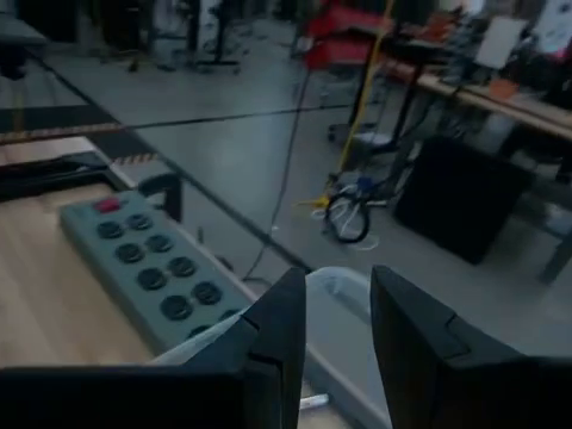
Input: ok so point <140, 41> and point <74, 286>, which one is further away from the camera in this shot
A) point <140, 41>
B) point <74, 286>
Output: A) point <140, 41>
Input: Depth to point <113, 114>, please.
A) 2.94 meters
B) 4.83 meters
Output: A) 2.94 meters
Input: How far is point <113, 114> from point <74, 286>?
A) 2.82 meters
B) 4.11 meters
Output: A) 2.82 meters
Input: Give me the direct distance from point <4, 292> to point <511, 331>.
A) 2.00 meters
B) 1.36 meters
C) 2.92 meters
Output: A) 2.00 meters
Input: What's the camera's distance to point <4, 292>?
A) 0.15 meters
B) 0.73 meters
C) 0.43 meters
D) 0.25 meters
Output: C) 0.43 meters
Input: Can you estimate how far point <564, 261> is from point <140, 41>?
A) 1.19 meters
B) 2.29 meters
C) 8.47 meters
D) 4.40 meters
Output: D) 4.40 meters
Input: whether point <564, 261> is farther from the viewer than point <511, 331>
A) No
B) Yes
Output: B) Yes
